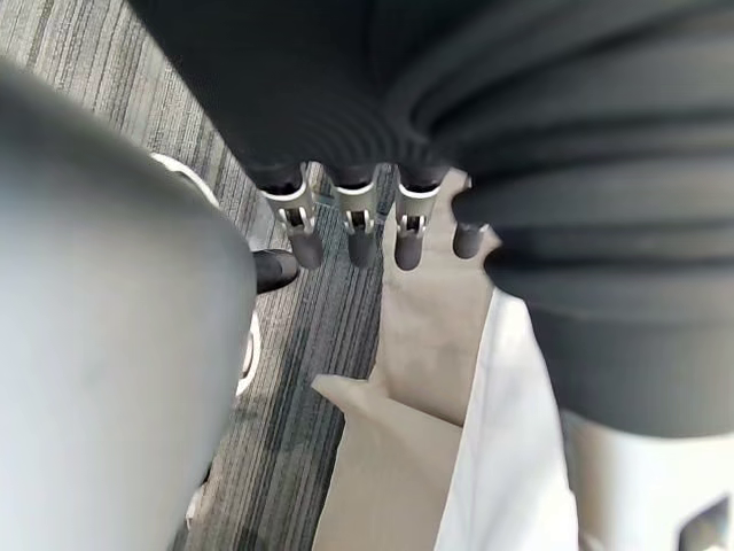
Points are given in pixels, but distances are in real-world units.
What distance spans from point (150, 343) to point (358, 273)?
0.68m

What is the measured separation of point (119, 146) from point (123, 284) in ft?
0.15

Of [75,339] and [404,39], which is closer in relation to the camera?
[404,39]

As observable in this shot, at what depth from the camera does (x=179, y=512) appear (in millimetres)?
122

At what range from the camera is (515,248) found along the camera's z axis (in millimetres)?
64

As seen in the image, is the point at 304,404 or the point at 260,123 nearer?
the point at 260,123

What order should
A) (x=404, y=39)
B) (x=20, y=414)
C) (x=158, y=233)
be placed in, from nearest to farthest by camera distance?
(x=404, y=39)
(x=20, y=414)
(x=158, y=233)

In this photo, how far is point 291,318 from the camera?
0.73m

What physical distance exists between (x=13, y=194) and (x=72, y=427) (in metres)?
0.05

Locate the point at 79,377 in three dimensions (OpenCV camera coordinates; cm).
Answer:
(-7.1, 2.2, 8.3)

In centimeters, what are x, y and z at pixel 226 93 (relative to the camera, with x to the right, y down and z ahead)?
(-3.1, -4.0, 7.2)

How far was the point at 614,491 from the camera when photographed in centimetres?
6.9

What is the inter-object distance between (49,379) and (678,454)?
0.13 metres

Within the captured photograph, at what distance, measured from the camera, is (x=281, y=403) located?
73.2 centimetres

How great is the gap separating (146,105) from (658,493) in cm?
84.8

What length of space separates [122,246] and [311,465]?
795mm

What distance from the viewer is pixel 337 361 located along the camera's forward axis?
776 millimetres

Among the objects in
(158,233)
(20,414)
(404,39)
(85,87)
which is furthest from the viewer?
(85,87)

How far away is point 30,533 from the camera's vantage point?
0.08m

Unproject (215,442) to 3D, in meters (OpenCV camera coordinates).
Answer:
(-0.064, 0.062, 0.138)

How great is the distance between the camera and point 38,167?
0.264 ft

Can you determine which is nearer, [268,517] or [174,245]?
[174,245]

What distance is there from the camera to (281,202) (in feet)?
0.42
